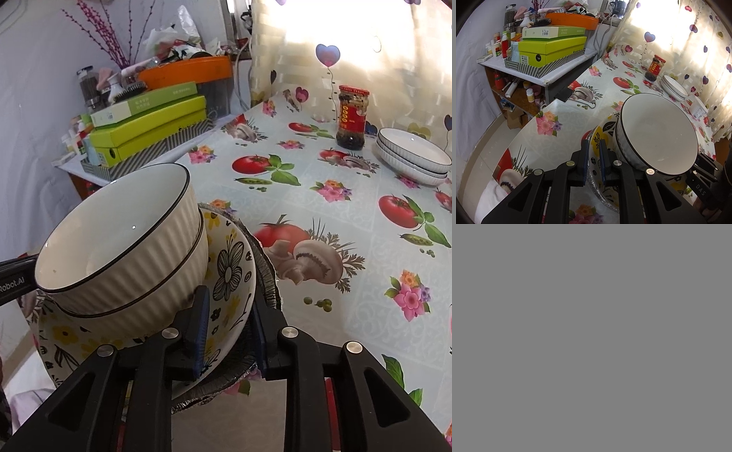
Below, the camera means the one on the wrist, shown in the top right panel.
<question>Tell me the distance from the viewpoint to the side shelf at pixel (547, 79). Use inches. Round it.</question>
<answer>Approximately 11 in.</answer>
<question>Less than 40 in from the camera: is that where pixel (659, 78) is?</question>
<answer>Yes</answer>
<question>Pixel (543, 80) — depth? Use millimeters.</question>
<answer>274 mm.</answer>
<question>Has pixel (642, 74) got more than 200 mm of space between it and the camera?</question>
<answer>Yes</answer>
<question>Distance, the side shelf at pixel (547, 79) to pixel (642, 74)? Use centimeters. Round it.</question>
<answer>About 46 cm, straight-line.</answer>
